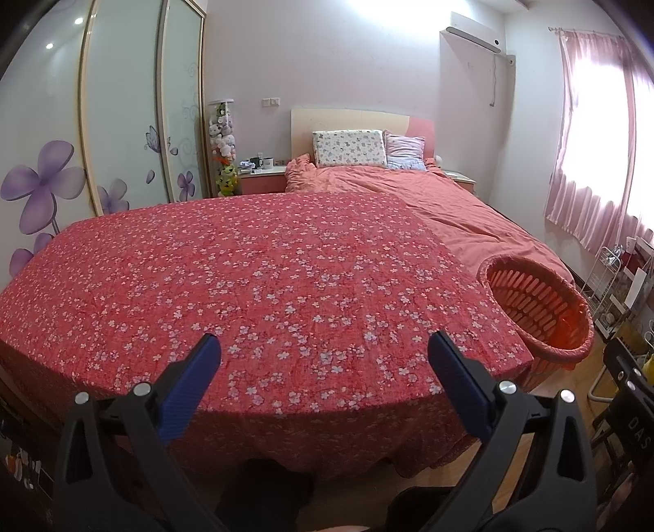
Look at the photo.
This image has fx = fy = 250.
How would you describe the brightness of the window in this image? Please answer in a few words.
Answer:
Very bright and overexposed
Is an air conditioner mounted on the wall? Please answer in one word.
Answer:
Yes
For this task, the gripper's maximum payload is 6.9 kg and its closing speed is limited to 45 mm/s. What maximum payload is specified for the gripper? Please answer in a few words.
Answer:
6.9 kg
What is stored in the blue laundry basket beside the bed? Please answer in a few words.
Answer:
The basket is reddish-orange, not blue.
distance camera the red flowered cloth seen at (252,283)
Answer:
Roughly 32.1 centimeters
